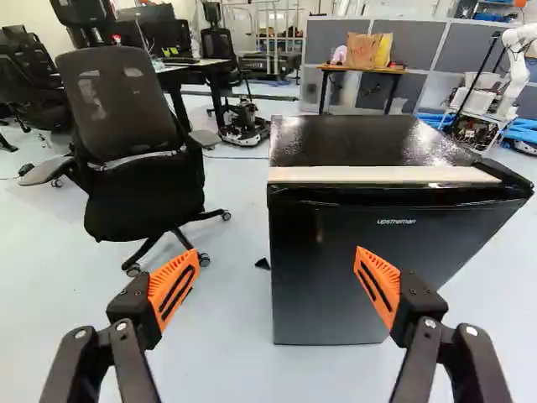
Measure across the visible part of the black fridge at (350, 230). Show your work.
Actual size ≈ 45.4 cm
Endpoints: (269, 230), (497, 230)
Size in pixels = 497 - 269 = 228 px
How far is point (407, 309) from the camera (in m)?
0.112
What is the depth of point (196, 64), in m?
1.716
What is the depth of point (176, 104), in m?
1.807
